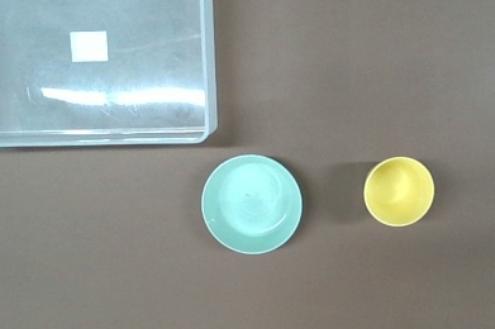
[request] Which way should the gripper drift, left or right, to bump into the cup?
[reply] right
[request] If this picture were projected onto a translucent screen, which side would the cup be on for someone watching from behind it: left or right?
[reply] left
